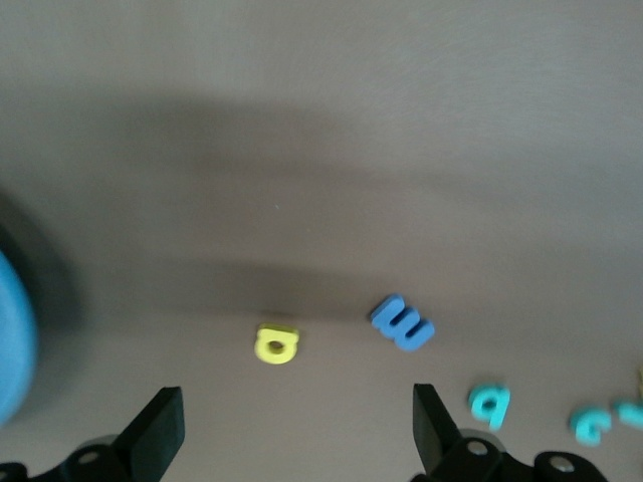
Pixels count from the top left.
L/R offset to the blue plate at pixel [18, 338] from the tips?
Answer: It's 17.3 cm left.
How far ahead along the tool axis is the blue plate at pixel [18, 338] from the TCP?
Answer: About 6.6 cm.
